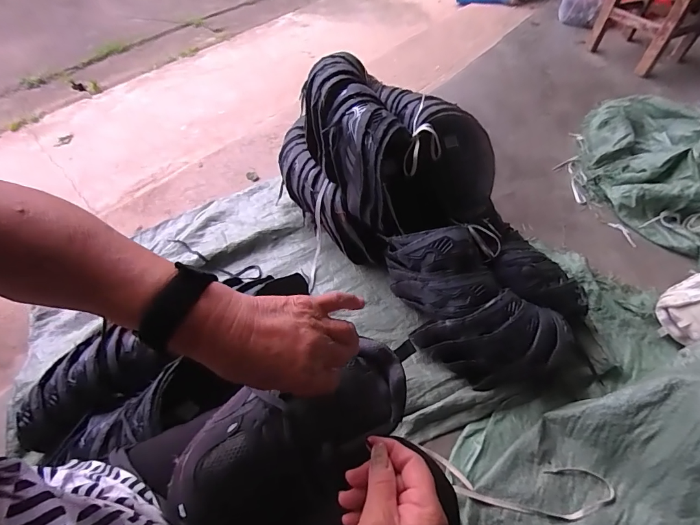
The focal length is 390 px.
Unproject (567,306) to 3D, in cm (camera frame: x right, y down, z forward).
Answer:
(46.8, 9.6, 83.7)

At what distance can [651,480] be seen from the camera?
0.67m

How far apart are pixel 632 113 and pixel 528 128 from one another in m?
0.37

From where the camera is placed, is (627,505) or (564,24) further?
(564,24)

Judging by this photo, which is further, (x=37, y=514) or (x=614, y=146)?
(x=614, y=146)

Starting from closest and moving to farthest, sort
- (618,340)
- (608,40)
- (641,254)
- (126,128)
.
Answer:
(618,340)
(641,254)
(126,128)
(608,40)

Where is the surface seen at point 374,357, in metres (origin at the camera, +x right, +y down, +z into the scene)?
(0.027, 0.103, 0.421)

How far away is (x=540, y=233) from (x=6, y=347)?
1.40 metres

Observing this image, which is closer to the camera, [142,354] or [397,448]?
[397,448]

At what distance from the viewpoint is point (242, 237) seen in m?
1.05

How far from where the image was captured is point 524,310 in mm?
764

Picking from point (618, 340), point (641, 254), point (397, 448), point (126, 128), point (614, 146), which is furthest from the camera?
point (126, 128)

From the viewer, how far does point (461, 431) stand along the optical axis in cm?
76.8

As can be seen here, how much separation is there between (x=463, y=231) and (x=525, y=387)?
1.125ft

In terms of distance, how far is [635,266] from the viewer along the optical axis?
103.2cm

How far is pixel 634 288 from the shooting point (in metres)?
0.96

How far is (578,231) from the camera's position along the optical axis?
1.12 meters

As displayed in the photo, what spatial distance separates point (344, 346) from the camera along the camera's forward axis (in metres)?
0.32

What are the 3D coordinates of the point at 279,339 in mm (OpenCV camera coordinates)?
(-51, 56, 283)

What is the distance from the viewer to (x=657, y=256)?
104.3 cm

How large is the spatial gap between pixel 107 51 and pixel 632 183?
8.223 ft

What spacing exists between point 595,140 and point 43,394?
1.66m

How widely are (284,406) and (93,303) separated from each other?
0.595ft
